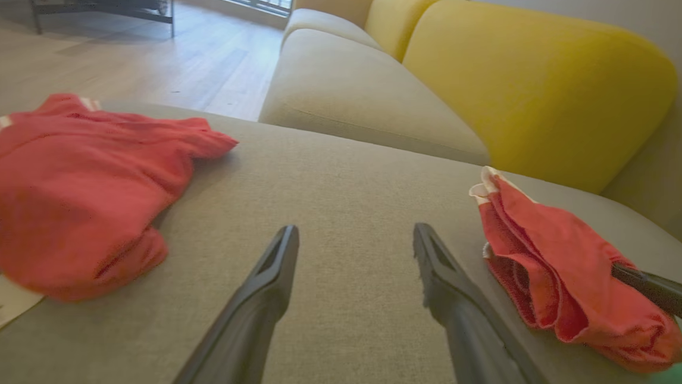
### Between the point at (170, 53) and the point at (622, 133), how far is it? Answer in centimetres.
205.6 cm

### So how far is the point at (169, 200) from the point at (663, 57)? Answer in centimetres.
94.7 cm

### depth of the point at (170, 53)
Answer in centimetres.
171.3 cm

